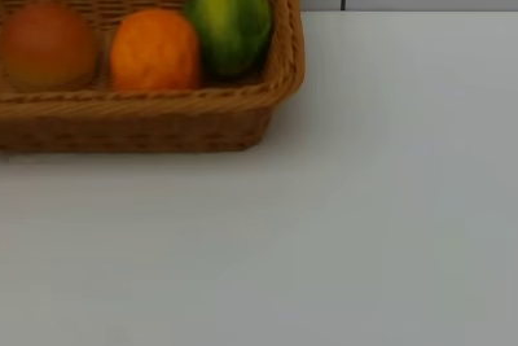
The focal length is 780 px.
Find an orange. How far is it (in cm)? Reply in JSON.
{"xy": [153, 56], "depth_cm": 49.3}
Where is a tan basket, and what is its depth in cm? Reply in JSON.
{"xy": [216, 119], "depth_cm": 50.0}
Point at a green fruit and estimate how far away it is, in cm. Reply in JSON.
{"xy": [228, 7], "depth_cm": 53.7}
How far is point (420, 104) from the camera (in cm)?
57.7
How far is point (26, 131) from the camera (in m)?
0.51
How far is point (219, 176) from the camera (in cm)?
52.7
